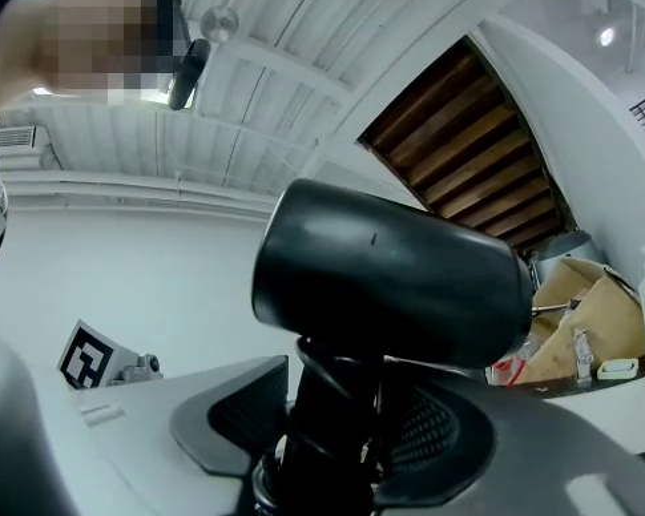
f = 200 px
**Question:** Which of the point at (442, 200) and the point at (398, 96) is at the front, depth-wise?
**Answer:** The point at (398, 96).

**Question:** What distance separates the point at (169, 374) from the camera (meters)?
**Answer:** 1.36 metres.

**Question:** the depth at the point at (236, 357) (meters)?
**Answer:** 1.73 metres.

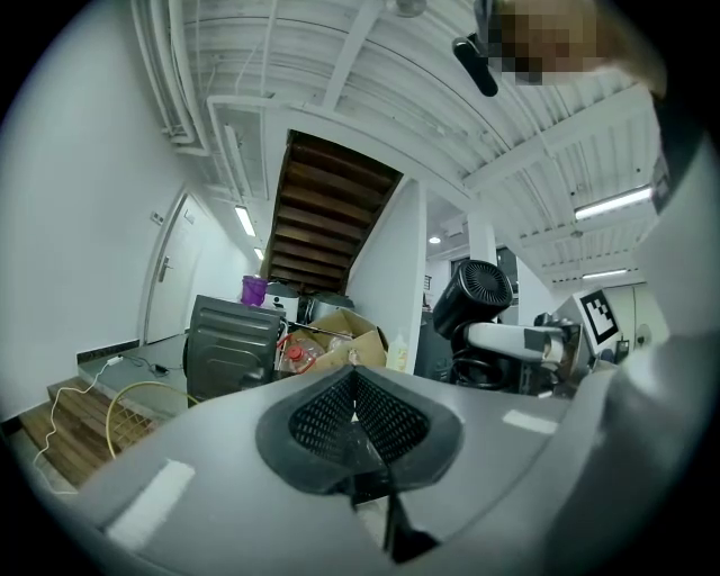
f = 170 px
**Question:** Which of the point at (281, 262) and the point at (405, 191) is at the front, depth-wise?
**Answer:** The point at (405, 191).

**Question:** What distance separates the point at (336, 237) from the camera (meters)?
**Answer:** 2.42 metres.

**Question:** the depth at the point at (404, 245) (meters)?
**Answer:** 1.71 metres.

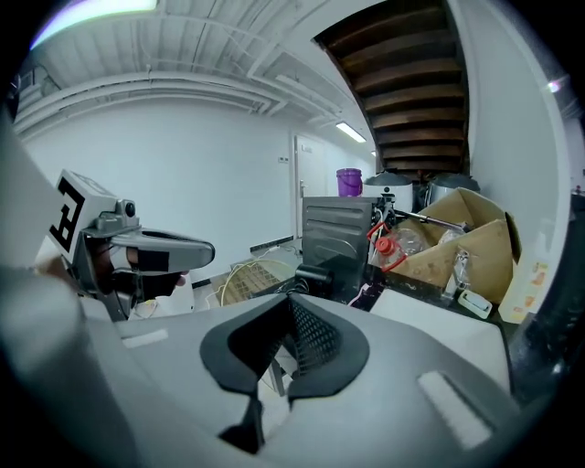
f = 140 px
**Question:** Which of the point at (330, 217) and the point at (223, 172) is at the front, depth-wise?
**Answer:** The point at (330, 217).

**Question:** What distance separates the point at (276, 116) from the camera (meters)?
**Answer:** 2.04 metres.

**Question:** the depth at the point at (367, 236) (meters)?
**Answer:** 0.61 metres.

